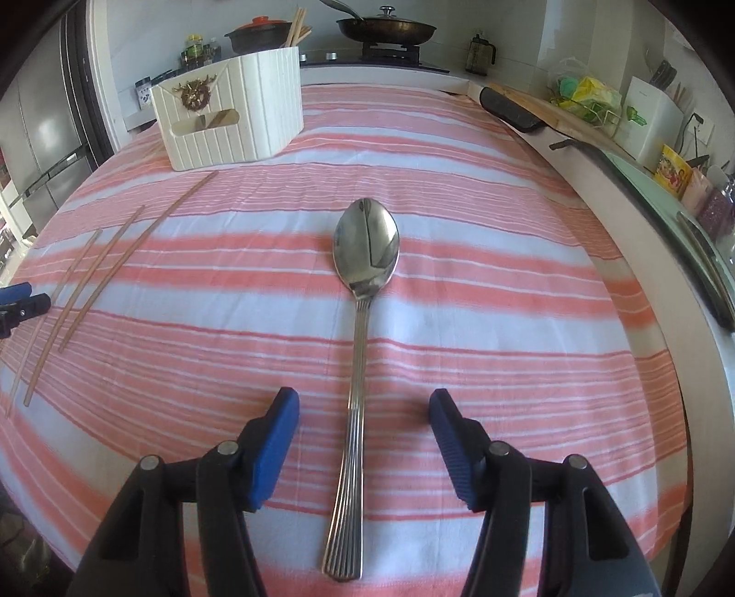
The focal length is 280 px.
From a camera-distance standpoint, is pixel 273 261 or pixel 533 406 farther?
pixel 273 261

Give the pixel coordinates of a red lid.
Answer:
(261, 21)

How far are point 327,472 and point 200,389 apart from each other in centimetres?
7.5

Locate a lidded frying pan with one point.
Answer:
(386, 28)

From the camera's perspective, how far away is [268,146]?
24.9 cm

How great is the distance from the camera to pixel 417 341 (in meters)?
0.141

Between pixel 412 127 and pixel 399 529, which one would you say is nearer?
pixel 399 529

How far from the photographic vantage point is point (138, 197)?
0.771 feet

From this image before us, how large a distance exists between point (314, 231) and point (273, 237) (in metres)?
0.030

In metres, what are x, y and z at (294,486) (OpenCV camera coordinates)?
(-0.028, 0.070, 0.101)

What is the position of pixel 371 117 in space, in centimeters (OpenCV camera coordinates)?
(1.4, -29.0, 33.4)

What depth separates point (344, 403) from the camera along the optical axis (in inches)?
4.86

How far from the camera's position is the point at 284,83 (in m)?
0.220

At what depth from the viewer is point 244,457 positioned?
0.233 ft

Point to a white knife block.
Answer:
(652, 115)

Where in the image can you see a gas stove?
(390, 53)

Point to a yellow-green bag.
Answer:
(583, 92)

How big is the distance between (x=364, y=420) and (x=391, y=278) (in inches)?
3.27

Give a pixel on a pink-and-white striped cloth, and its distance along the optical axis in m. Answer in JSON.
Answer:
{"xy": [482, 294], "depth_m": 0.160}

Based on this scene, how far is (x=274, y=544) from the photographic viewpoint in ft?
0.274

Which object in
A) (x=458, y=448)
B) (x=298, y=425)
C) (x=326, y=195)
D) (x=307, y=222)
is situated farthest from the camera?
(x=326, y=195)

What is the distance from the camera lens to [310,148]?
26.7cm

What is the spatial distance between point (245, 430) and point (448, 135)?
39.1 cm
